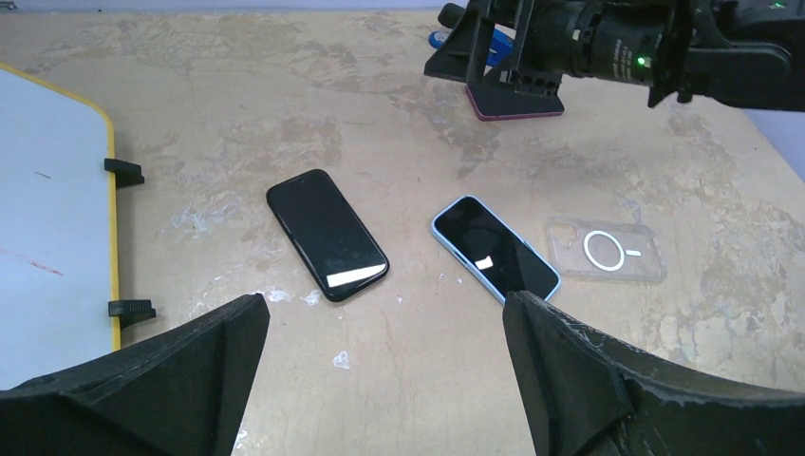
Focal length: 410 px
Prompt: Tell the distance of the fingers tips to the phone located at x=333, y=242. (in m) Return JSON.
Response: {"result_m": 0.293}

